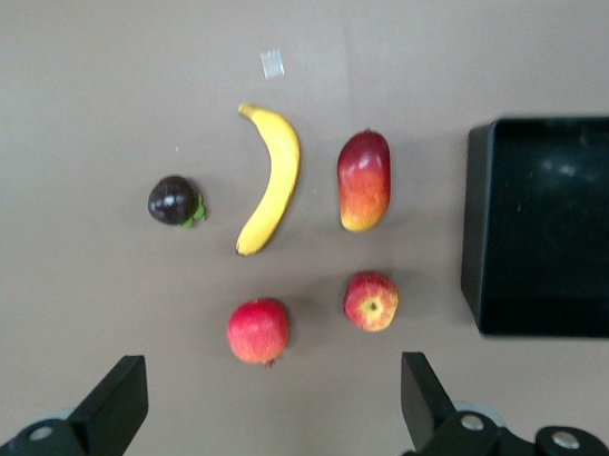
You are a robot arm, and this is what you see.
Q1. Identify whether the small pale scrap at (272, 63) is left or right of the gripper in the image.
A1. left

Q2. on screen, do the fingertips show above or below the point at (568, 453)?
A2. above

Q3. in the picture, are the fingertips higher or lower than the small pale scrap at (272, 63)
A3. lower

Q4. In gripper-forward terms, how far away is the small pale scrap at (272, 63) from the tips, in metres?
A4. 0.385 m

